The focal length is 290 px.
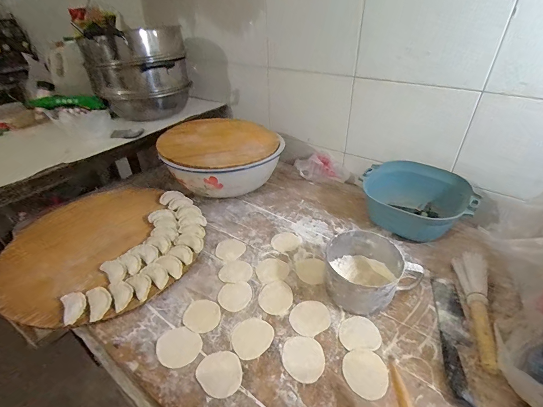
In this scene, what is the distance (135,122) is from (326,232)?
78.2cm

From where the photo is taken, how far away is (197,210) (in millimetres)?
777

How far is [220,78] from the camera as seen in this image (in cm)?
127.1

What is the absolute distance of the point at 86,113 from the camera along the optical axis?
0.999 m

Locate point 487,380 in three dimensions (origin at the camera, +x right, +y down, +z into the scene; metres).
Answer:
(0.339, 0.277, 0.456)

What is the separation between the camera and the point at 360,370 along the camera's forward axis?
18.47 inches

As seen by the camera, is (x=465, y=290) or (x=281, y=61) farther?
(x=281, y=61)

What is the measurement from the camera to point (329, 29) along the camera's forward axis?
1.034 metres

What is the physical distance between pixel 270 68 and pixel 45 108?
2.524ft

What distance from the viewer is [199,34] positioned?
1137mm

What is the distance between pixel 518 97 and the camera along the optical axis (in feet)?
2.230

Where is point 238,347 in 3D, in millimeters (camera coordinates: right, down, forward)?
(-56, 249, 502)

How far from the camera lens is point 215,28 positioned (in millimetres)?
1156

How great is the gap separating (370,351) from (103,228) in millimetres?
658

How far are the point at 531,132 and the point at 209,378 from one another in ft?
2.887

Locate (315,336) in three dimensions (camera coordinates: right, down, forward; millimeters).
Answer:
(78, 237, 518)

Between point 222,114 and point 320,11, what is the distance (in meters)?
0.511

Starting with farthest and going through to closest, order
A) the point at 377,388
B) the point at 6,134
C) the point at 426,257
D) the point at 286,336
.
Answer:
the point at 6,134, the point at 426,257, the point at 286,336, the point at 377,388

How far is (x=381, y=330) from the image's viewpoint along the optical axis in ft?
1.729

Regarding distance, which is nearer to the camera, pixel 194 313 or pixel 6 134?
pixel 194 313

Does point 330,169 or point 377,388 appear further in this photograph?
point 330,169

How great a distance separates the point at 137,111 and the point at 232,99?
38.3cm

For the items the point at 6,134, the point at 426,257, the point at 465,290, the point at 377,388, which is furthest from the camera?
the point at 6,134
